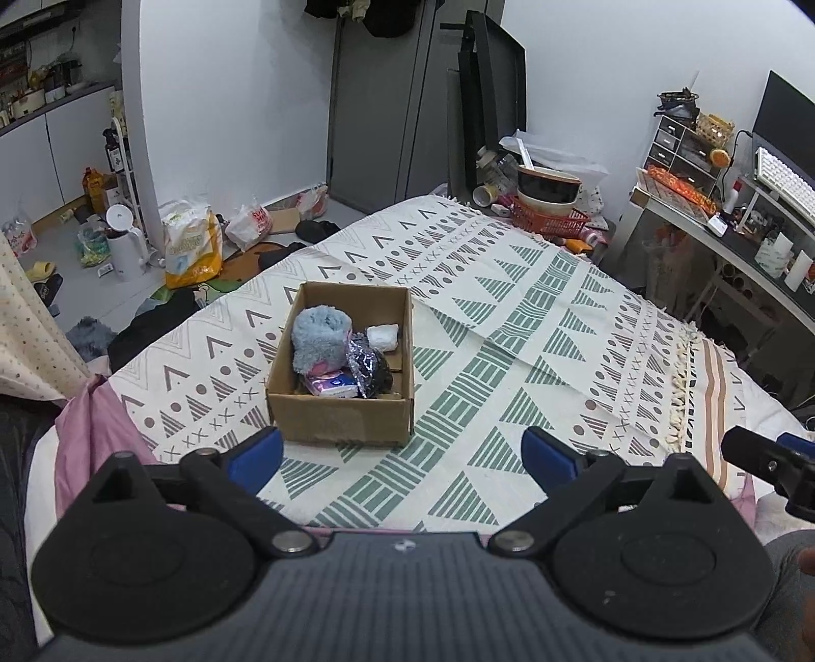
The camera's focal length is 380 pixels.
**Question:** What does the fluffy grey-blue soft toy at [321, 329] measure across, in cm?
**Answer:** Approximately 6.6 cm

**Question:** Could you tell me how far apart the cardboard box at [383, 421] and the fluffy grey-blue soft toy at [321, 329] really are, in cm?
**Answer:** Approximately 14.0 cm

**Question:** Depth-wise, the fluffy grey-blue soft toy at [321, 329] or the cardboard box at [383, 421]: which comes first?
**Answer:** The cardboard box

